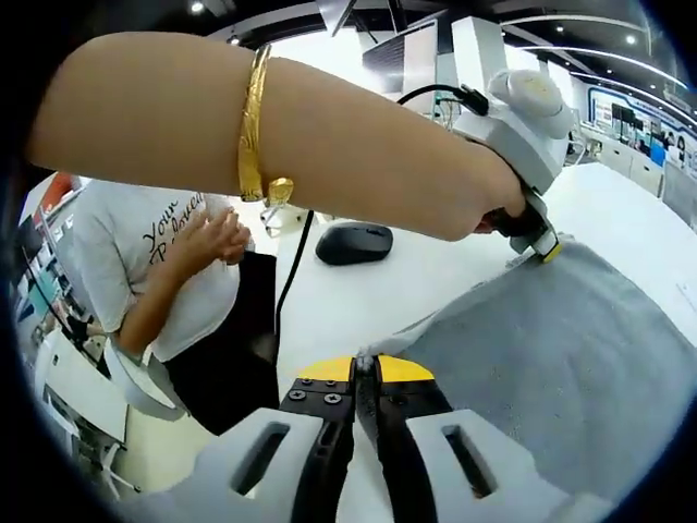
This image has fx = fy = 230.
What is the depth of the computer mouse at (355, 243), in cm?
29.1
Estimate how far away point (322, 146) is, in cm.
7.2
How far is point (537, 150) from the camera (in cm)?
10.3
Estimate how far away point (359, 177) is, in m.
0.083
